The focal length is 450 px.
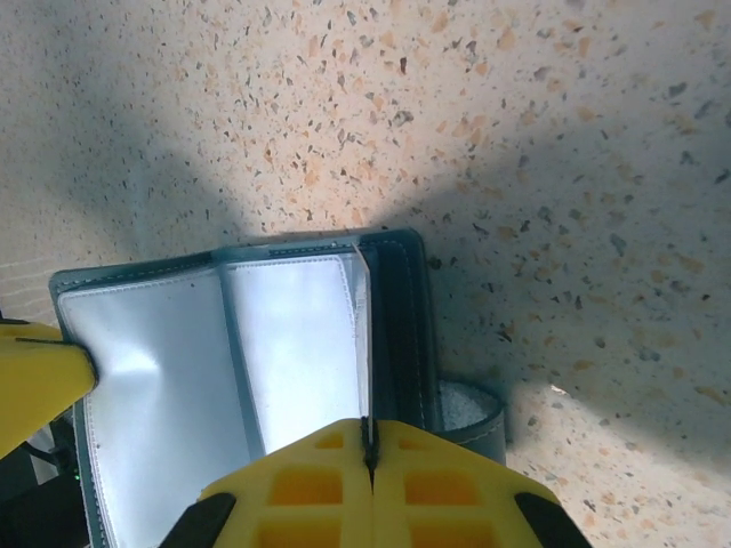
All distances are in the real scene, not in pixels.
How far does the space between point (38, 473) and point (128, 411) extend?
0.400 metres

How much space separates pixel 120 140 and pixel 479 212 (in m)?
0.185

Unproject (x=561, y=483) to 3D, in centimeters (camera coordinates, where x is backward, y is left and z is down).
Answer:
(-10.6, -4.7, 4.9)

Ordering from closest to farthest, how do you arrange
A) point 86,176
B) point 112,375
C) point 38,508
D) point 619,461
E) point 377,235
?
point 619,461 → point 377,235 → point 112,375 → point 86,176 → point 38,508

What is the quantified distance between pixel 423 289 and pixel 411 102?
4.6 centimetres

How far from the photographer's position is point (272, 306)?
0.148m

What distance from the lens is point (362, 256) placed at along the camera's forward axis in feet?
0.394

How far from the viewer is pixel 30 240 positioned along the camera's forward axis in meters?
0.357

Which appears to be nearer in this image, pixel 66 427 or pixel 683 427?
pixel 683 427

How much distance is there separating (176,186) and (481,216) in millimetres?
138

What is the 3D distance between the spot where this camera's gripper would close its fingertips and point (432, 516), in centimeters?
3.6

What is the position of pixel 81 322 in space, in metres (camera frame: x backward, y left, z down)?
(-0.140, 0.091, 0.014)

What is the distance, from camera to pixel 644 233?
8.3 cm

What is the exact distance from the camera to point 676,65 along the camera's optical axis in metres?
0.074

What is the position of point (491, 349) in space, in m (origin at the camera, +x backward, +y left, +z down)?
(-0.110, -0.031, 0.017)

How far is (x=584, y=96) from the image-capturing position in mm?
83

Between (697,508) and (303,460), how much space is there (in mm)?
80

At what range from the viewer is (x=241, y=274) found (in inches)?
6.04

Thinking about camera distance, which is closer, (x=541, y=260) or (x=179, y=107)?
(x=541, y=260)

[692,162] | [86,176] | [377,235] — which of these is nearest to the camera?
[692,162]

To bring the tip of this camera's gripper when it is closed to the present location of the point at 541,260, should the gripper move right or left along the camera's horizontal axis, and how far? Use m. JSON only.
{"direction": "right", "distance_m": 0.036}

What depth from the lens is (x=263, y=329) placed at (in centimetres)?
15.2

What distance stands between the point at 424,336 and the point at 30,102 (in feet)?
1.000

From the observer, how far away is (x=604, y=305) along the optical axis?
0.296ft

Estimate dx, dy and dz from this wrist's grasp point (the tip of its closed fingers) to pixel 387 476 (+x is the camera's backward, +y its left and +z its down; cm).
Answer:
(2.6, -0.2, -0.5)

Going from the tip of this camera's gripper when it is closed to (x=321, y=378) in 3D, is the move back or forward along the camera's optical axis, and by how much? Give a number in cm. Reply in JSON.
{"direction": "forward", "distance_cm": 4.8}
